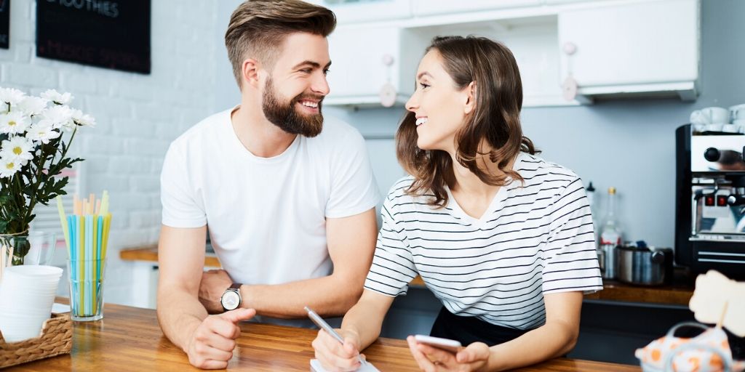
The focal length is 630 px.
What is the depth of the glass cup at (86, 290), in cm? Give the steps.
Edges: (86, 260), (86, 321)
Actual size ≈ 14.2 cm
Size in pixels = 321 − 260 = 61 px
Depth = focal length × actual size ÷ size in pixels = 630 × 14.2 ÷ 61 = 146.7 cm
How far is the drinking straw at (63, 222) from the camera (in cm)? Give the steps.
Edges: (57, 196), (68, 255)
Actual size ≈ 14.1 cm
Size in pixels = √((68 − 57)² + (255 − 196)²) = 60 px
Depth = focal length × actual size ÷ size in pixels = 630 × 14.1 ÷ 60 = 148.1 cm
